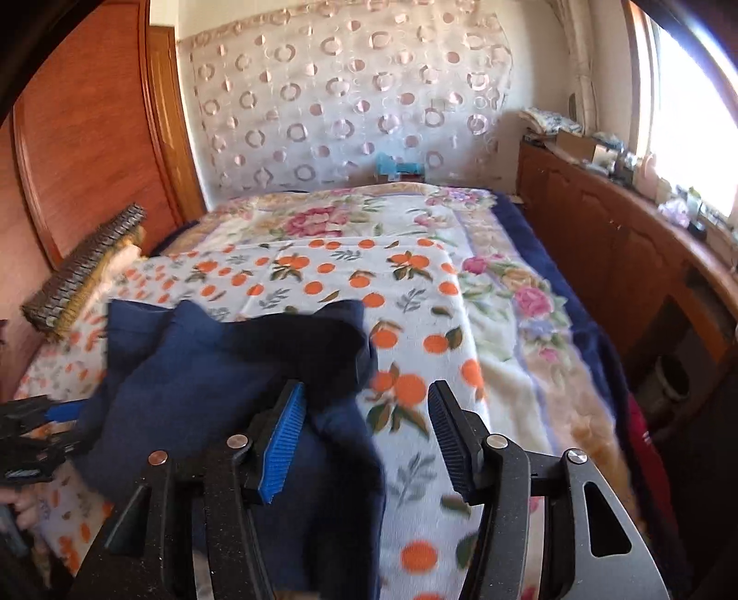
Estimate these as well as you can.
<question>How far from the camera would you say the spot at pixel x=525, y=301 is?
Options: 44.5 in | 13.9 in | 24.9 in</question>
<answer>24.9 in</answer>
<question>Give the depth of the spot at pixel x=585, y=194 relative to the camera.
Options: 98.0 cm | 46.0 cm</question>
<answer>98.0 cm</answer>
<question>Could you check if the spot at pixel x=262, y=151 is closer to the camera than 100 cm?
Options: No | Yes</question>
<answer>No</answer>
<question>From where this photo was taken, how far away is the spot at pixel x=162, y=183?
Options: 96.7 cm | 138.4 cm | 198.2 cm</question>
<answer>96.7 cm</answer>
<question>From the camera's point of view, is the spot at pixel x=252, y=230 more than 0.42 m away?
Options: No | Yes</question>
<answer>Yes</answer>
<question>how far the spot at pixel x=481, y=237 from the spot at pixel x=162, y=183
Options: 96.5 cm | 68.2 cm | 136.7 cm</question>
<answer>136.7 cm</answer>
